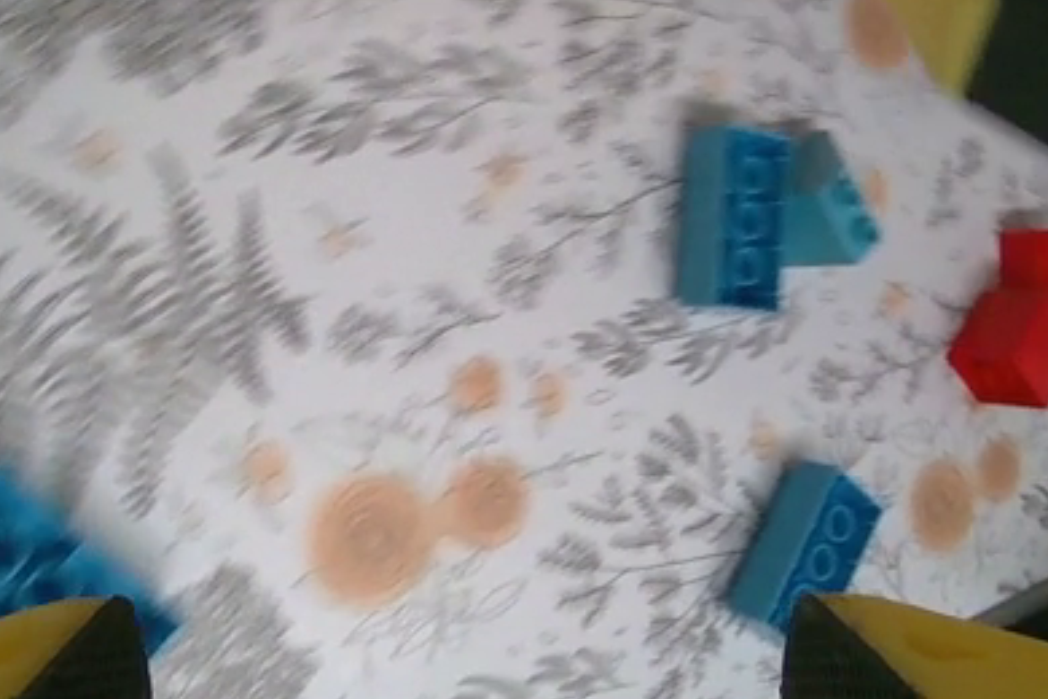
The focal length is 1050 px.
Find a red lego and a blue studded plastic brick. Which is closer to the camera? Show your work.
Red lego: at (1017, 342), depth: about 42.3 cm
Blue studded plastic brick: at (820, 517), depth: about 37.7 cm
Compare the depths: 37.7 < 42.3
Answer: blue studded plastic brick
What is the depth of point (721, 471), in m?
0.38
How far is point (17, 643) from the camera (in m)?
0.08
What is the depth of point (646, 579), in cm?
36.5
